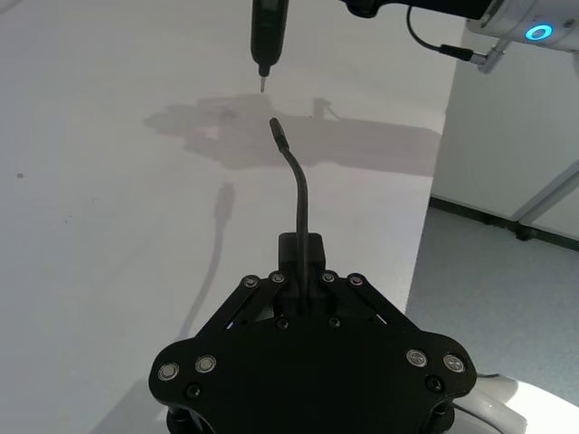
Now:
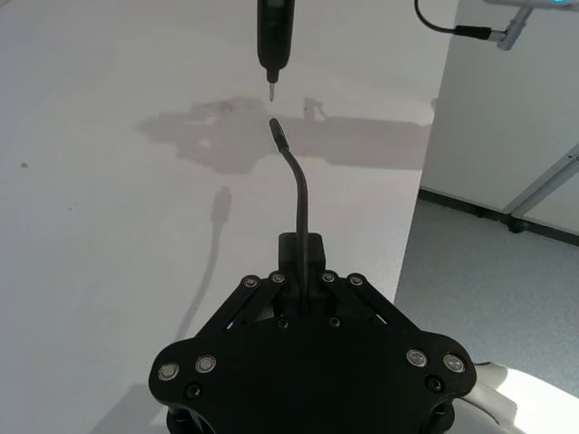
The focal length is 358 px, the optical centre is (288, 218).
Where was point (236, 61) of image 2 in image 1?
[243, 60]
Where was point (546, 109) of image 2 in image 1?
[557, 115]
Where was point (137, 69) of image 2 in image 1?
[142, 66]
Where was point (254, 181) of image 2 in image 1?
[260, 181]
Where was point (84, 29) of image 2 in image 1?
[90, 27]
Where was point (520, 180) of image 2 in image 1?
[529, 187]
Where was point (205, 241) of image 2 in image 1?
[208, 242]
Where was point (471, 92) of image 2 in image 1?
[480, 97]
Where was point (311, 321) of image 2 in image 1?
on the gripper
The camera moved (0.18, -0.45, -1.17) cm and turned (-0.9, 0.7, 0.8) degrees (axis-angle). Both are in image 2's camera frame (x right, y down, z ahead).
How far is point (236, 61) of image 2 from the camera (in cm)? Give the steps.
Same point in image 1: (243, 60)
Lens distortion: small
Without the rotation = (243, 60) rotated by (0.9, -0.7, -0.8) degrees = (236, 54)
Disparity in y = 54 - 61 = -7 px, too small to triangulate
Depth ≈ 48.9 cm
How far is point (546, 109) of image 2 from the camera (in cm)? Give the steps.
Same point in image 1: (557, 115)
Lens distortion: small
Without the rotation = (557, 115) rotated by (0.9, -0.7, -0.8) degrees = (550, 106)
Disparity in x = 550 - 546 = 4 px, too small to triangulate
Depth ≈ 89.2 cm
